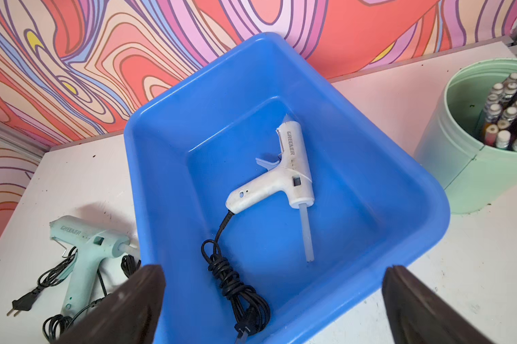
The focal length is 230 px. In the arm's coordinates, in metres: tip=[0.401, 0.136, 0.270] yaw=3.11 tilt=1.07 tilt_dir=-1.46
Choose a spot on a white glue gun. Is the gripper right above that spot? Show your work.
White glue gun: pixel (287, 177)
Where the gripper would land: (315, 297)
Gap right in the image ~ -0.041 m
Gap up in the image ~ 0.154 m
Image right, in the arm's axes = (cos(yaw), sin(yaw)) = (cos(3.11), sin(3.11)) = (-1.000, 0.032)
Image up, in the arm's axes = (-sin(yaw), cos(yaw)) = (-0.032, -1.000)
Move = gap right * image right + gap up * image up = -0.041 * (-1.000, 0.032) + 0.154 * (-0.032, -1.000) = (0.036, -0.155) m
Target = tip + move = (0.401, 0.136) + (0.036, -0.155) = (0.437, -0.019) m
Distance to move = sqrt(0.036**2 + (-0.155)**2) = 0.159 m
Lined up (within 0.02 m)? 0.159 >= 0.02, so no
